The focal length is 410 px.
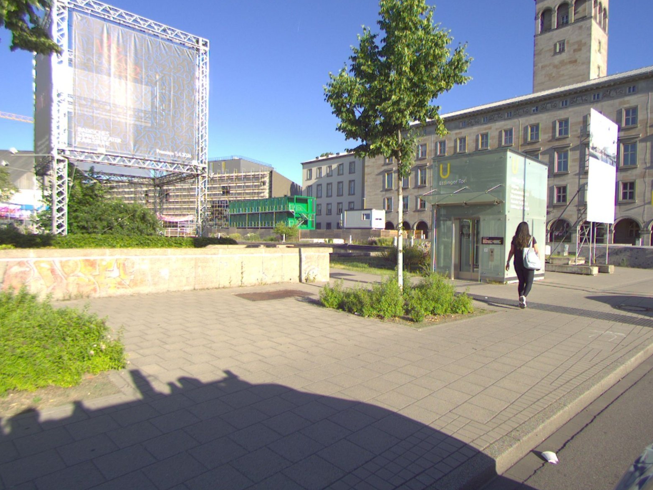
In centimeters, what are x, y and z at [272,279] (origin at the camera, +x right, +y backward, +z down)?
(-140, -1089, 87)

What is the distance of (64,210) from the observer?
1336cm

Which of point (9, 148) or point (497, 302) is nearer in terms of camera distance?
point (497, 302)

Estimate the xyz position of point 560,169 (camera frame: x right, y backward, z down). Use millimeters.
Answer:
(29974, -53159, -9279)

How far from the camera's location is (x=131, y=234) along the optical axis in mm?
13757

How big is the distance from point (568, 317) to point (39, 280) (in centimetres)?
961

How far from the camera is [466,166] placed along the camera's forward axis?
14.3 m

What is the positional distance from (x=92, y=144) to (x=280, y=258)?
8041 millimetres

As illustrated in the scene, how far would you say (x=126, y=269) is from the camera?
27.8 feet

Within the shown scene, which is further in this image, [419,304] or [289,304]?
[289,304]

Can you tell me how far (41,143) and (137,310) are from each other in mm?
12176

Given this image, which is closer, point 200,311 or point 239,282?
point 200,311

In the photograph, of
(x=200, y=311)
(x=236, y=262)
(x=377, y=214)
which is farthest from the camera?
(x=377, y=214)

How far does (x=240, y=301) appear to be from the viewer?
801 centimetres

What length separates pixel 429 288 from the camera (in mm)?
7754

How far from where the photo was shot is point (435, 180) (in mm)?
15204

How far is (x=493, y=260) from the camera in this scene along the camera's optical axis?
13.6 m

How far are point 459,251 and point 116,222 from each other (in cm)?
1237

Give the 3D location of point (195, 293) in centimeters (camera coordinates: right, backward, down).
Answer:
(-278, -880, 99)

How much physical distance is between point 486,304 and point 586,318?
185 centimetres

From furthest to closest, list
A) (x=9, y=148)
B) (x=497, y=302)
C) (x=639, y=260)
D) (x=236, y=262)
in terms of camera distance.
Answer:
(x=639, y=260), (x=9, y=148), (x=236, y=262), (x=497, y=302)

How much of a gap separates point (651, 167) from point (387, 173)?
38096mm

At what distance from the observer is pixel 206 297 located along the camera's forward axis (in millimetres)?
8370
